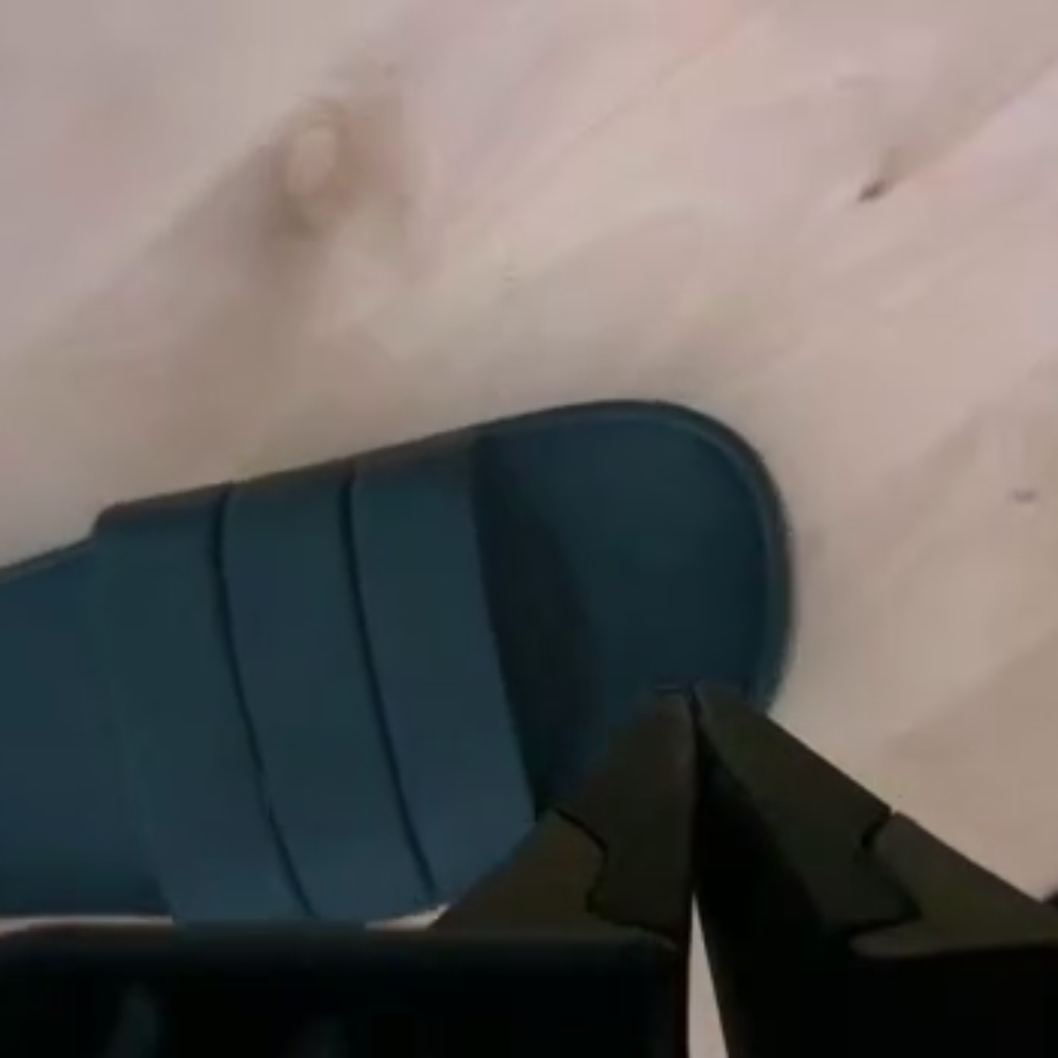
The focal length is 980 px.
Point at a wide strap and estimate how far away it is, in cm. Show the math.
Position in the image: (312, 708)
Opposite edges: (249, 712), (374, 687)
Apparent span = √((374 − 249)² + (712 − 687)²) = 127 px
Physical span ≈ 2.2 cm
Depth = focal length × physical span ÷ apparent span = 980 × 2.2 ÷ 127 = 17.0 cm
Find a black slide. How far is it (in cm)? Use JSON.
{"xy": [246, 714], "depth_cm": 16.8}
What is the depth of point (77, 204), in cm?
21.9
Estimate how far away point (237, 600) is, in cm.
16.5
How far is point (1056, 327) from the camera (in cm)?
20.1
